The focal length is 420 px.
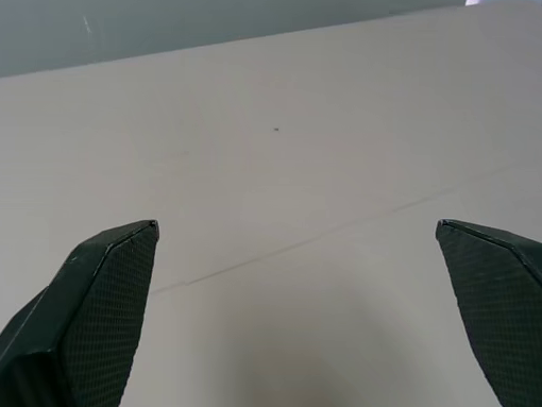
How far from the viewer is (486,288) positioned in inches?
3.32

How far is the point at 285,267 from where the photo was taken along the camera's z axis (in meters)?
0.299

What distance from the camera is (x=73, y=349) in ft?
0.198

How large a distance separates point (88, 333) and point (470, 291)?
0.248 ft

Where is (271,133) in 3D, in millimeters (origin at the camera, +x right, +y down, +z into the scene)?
(0, -71, 427)

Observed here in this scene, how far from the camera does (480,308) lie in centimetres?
8.6

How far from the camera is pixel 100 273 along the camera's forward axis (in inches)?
2.73

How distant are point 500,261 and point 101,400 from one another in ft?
0.247

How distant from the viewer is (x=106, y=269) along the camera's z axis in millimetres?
71

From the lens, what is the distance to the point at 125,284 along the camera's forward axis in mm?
80

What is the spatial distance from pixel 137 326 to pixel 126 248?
0.018 metres

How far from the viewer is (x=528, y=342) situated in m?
0.071

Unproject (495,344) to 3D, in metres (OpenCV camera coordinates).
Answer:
(0.043, 0.027, 0.080)

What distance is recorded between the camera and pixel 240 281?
0.284m

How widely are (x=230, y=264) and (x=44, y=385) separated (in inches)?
9.53

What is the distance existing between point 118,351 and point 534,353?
0.071 meters

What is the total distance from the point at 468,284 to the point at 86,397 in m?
0.077

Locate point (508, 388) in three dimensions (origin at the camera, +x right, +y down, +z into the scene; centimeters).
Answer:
(4.3, 3.3, 7.6)
